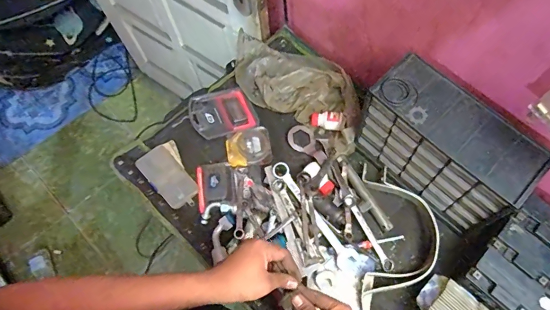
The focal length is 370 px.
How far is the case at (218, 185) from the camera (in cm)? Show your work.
Opposite edges: (203, 164), (203, 213)
Actual span parallel to the image plane ≈ 10.0 cm
Span in pixels = 213 - 164 = 49 px
Distance = focal length · actual span / span in pixels = 370 · 10.0 / 49 = 75.5 cm
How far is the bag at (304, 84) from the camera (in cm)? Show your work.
Opposite edges: (236, 46), (359, 123)
Actual span parallel to the image plane ≈ 32.7 cm
Span in pixels = √((359 - 236)² + (123 - 46)²) = 145 px
Distance = focal length · actual span / span in pixels = 370 · 32.7 / 145 = 83.4 cm
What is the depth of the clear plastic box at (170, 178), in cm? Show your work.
Opposite edges: (152, 149), (182, 206)
Actual span parallel to the image plane ≈ 13.3 cm
Span in pixels = √((182 - 152)² + (206 - 149)²) = 64 px
Distance = focal length · actual span / span in pixels = 370 · 13.3 / 64 = 76.9 cm
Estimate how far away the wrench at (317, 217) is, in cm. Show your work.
Opposite edges: (278, 162), (354, 257)
Actual span parallel to the image plane ≈ 24.3 cm
Span in pixels = √((354 - 278)² + (257 - 162)²) = 122 px
Distance = focal length · actual span / span in pixels = 370 · 24.3 / 122 = 73.7 cm
